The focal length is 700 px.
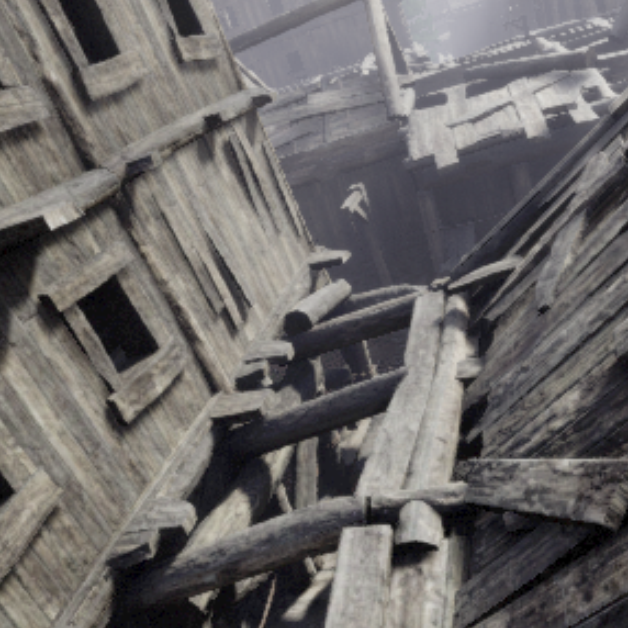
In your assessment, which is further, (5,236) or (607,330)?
(5,236)

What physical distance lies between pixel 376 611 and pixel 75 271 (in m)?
4.22

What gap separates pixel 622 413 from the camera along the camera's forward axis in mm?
4074

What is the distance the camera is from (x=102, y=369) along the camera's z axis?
6970 mm

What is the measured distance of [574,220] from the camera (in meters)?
6.82

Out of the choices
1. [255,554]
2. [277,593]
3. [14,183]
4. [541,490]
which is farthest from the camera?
[277,593]

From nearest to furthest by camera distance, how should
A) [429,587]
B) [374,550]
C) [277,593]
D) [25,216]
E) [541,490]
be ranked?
1. [541,490]
2. [429,587]
3. [374,550]
4. [25,216]
5. [277,593]

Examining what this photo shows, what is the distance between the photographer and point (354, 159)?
18549 mm

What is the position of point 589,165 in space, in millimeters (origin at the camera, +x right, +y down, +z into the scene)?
(3088, -1643, 7551)

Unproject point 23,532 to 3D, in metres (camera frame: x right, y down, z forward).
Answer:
(-2.12, 1.66, 5.59)

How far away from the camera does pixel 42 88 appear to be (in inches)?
292

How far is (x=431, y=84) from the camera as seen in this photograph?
23.7m

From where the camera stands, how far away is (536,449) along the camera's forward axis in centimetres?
477

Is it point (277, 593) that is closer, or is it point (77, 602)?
point (77, 602)

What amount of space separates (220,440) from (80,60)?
4263mm

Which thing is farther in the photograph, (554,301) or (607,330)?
(554,301)

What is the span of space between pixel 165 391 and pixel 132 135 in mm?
2976

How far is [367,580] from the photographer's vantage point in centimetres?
477

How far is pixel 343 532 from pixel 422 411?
5.60 feet

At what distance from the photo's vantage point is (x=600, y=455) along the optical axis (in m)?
4.01

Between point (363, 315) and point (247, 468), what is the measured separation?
2689 mm

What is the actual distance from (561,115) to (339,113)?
6.36 metres

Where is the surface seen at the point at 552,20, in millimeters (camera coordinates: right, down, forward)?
(14950, -18066, 43034)
